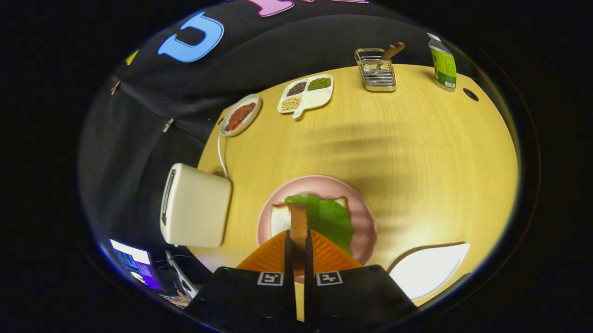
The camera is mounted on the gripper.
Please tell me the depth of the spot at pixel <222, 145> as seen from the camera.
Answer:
Approximately 0.512 m.
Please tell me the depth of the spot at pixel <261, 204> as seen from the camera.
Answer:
Approximately 0.314 m.
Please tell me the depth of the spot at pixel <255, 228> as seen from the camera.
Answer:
Approximately 0.298 m.
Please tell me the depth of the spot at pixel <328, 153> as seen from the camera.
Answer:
Approximately 0.276 m.
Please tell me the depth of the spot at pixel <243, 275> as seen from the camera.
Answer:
Approximately 0.061 m.
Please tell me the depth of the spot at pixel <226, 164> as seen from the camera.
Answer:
Approximately 0.443 m.
